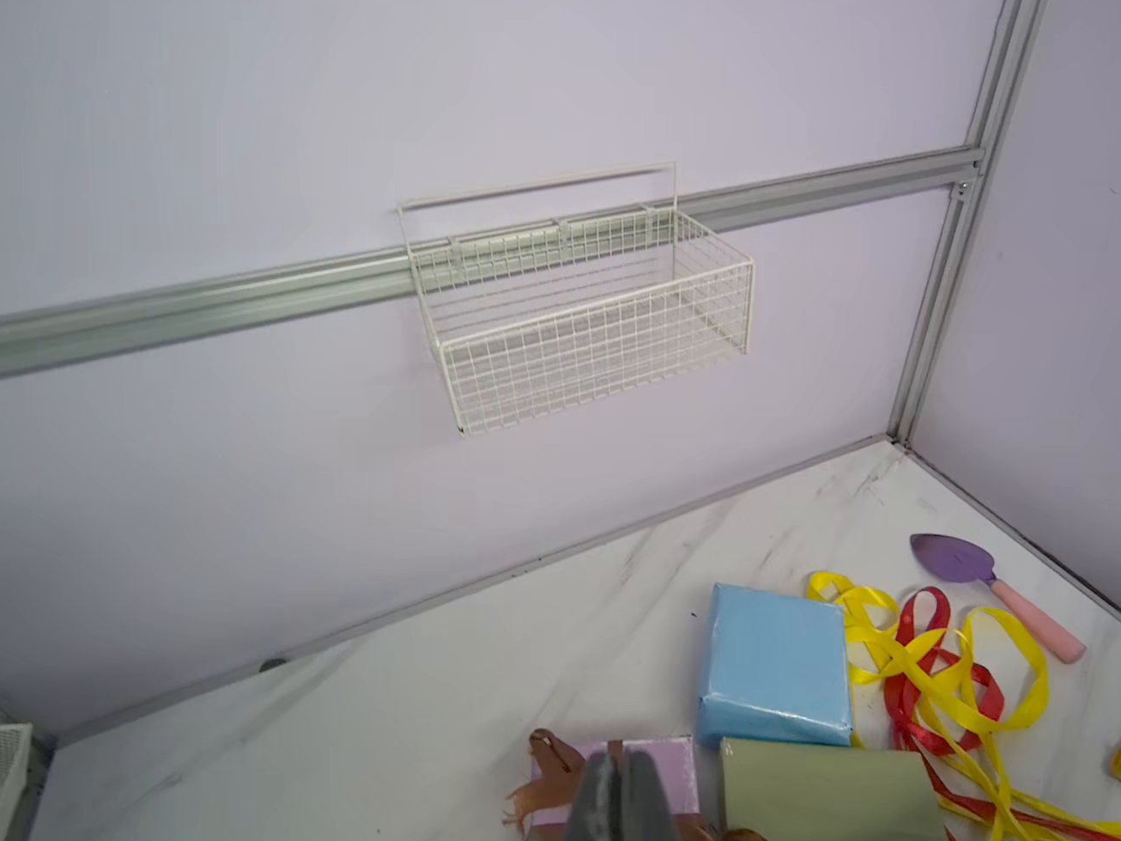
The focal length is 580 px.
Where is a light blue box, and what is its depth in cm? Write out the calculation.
Location: (775, 673)
Endpoints: (707, 663), (846, 665)
Apparent span = sqrt((846 - 707)^2 + (665 - 663)^2) = 139 px
True span: about 13.1 cm
Distance = focal length * true span / apparent span = 580 * 13.1 / 139 = 54.7 cm
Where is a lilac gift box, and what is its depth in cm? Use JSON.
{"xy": [678, 746], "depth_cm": 49.9}
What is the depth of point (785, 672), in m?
0.547
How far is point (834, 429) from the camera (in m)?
0.927
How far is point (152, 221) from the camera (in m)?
0.436
